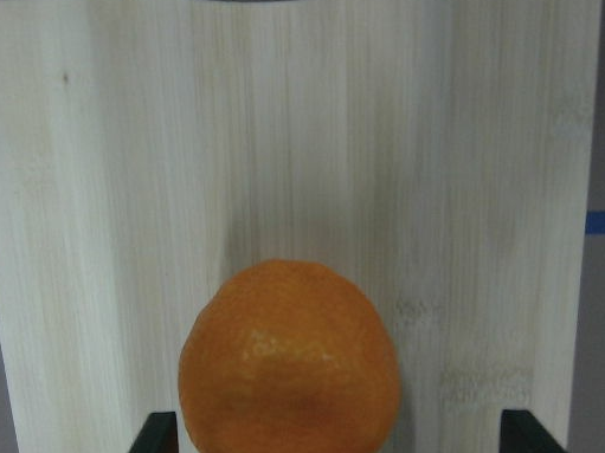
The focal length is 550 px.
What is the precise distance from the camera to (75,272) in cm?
21.8

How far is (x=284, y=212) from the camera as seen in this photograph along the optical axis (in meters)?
0.211

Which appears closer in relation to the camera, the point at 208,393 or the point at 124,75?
the point at 208,393

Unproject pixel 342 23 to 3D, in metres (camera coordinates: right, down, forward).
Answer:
(0.014, -0.072, 0.195)

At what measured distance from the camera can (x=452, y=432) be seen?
0.231 m

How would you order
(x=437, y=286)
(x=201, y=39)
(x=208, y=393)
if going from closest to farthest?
(x=208, y=393) → (x=201, y=39) → (x=437, y=286)

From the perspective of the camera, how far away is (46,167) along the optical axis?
20.9 centimetres

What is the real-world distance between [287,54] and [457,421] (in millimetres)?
163

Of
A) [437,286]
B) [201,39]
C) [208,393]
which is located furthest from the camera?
[437,286]

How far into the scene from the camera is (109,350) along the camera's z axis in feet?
0.743

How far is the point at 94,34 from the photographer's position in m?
0.197

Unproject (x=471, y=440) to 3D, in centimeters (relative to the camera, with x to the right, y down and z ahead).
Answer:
(7.1, 9.0, 23.2)

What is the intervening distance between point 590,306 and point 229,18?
18.6 cm

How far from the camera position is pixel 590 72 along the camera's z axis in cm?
19.8

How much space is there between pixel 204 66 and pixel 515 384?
17.6 centimetres

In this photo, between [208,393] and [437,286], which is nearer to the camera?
[208,393]

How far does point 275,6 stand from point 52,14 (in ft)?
0.263

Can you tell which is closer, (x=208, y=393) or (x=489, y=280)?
(x=208, y=393)

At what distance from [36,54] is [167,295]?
0.102 m

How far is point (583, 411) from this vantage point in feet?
0.799

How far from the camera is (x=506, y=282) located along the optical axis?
21.6 cm

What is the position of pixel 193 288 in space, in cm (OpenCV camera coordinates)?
(-4.4, 2.5, 21.9)

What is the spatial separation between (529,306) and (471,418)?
0.174 feet
